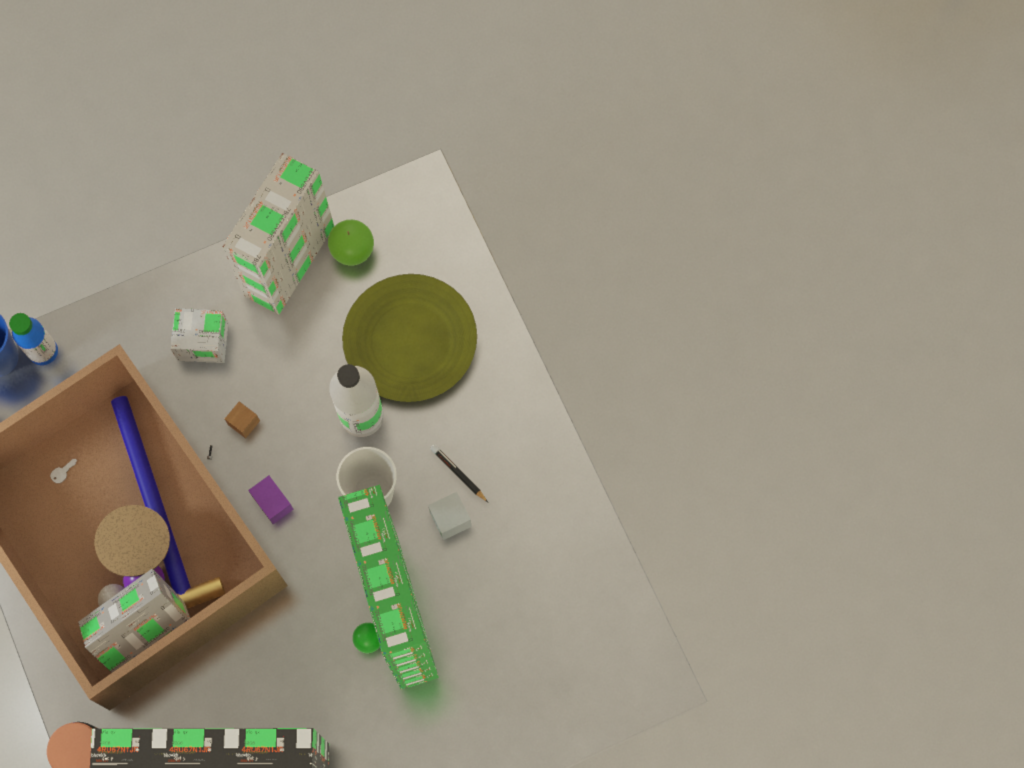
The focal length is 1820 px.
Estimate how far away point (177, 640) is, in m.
2.460
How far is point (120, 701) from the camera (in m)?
2.537
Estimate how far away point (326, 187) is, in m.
3.585
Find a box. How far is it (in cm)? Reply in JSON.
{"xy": [388, 587], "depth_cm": 227.3}
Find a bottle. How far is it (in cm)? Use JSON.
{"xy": [33, 339], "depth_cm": 260.3}
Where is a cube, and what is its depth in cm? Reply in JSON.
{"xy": [242, 419], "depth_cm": 262.9}
